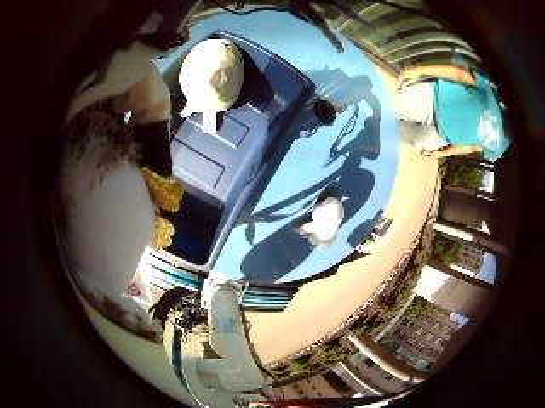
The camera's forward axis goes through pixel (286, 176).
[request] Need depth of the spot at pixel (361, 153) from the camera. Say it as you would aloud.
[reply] forty centimetres
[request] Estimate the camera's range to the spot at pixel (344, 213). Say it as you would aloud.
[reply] forty-one centimetres
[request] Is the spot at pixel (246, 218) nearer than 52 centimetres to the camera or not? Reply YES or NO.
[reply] YES
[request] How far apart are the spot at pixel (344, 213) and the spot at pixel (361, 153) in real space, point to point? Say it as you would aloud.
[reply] twenty-two centimetres
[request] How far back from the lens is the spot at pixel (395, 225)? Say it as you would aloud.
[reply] two hundred twenty-seven centimetres
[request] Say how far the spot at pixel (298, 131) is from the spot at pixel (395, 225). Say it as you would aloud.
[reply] three hundred thirty-two centimetres
